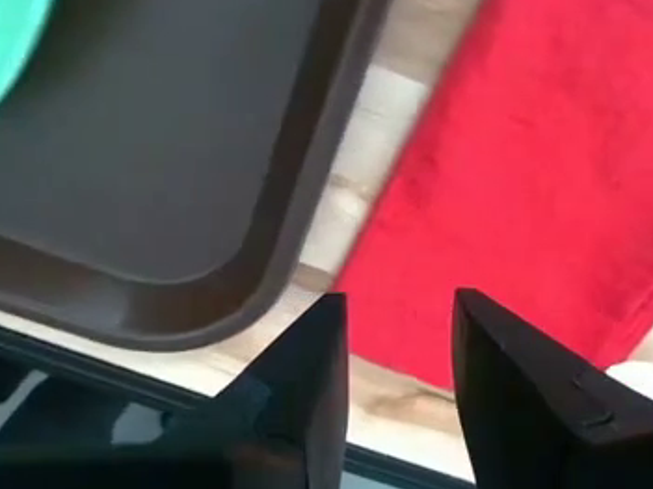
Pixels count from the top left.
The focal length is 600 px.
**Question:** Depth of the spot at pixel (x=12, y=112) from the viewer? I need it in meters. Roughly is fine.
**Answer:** About 0.22 meters

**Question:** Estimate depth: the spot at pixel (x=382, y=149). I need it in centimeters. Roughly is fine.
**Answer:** About 21 centimeters

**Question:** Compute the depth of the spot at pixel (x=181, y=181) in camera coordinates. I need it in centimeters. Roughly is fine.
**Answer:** About 23 centimeters

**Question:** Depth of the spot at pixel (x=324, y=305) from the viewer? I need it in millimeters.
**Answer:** About 97 millimeters

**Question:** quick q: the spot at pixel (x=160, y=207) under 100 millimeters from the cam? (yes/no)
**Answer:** No

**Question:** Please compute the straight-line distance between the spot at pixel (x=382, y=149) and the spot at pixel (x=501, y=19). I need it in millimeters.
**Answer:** About 60 millimeters

